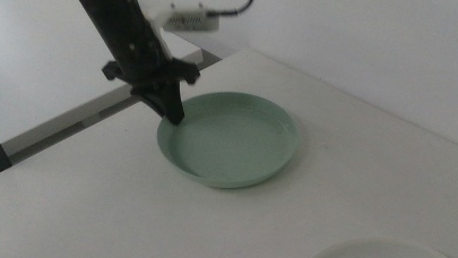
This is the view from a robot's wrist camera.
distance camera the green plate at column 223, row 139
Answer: Approximately 69.2 centimeters.
